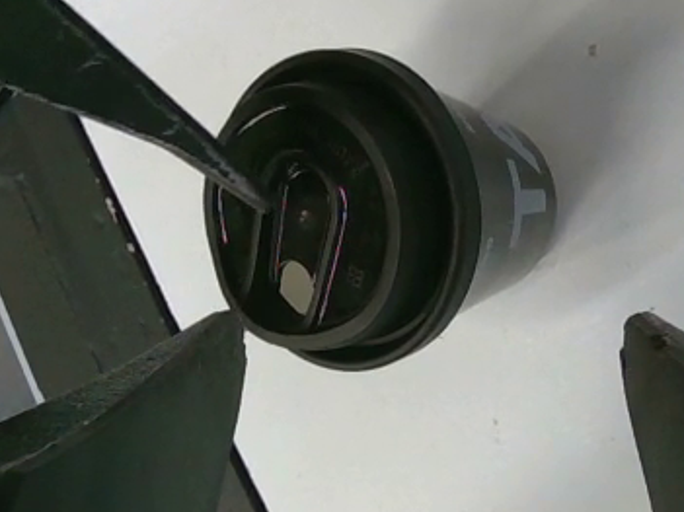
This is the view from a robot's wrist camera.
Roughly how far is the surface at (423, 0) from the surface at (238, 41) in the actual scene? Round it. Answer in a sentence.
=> A string stretched from the surface at (423, 0) to the surface at (238, 41) would measure 0.10m.
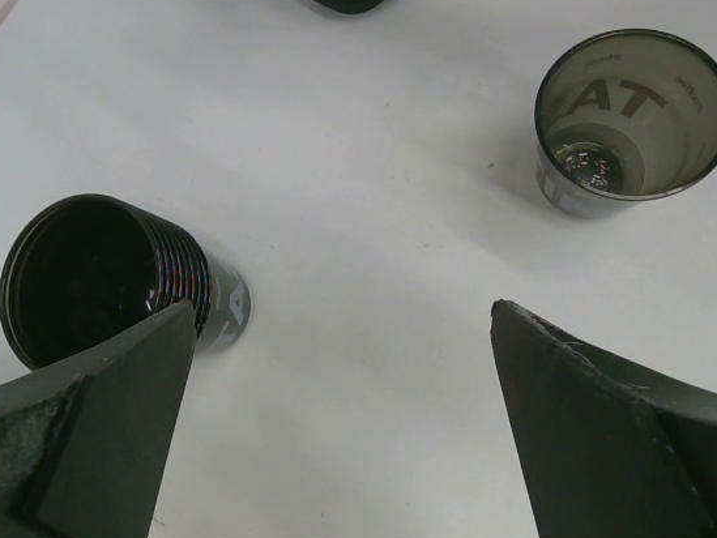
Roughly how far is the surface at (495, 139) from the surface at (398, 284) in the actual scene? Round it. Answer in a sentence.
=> A string stretched from the surface at (495, 139) to the surface at (398, 284) would measure 0.12m.
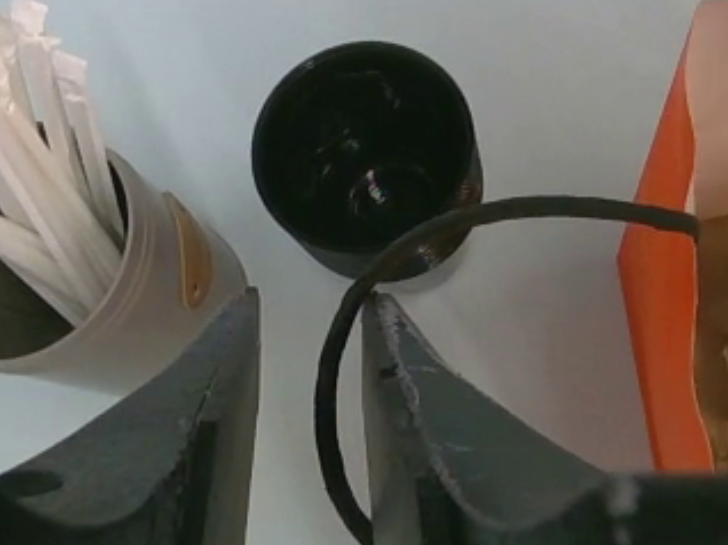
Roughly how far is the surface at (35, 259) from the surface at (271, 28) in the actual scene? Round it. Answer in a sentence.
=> A string stretched from the surface at (35, 259) to the surface at (271, 28) would measure 0.22m.
